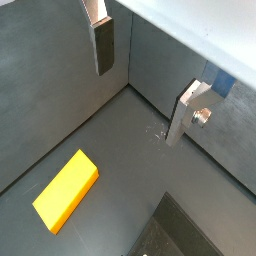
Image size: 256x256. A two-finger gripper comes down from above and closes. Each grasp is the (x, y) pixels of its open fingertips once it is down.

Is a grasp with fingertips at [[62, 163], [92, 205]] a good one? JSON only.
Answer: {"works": true}

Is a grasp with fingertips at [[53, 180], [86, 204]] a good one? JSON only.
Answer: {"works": true}

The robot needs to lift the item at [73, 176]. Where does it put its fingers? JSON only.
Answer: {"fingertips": [[62, 166], [82, 216]]}

